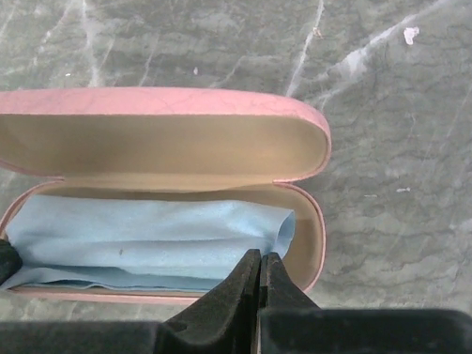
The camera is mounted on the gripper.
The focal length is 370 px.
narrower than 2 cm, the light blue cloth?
no

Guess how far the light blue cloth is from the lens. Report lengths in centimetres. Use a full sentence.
From the lens, the light blue cloth is about 17.1 cm away.

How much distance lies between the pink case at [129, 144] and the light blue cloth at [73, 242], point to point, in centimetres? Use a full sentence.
The real-world distance between the pink case at [129, 144] and the light blue cloth at [73, 242] is approximately 5.4 cm.

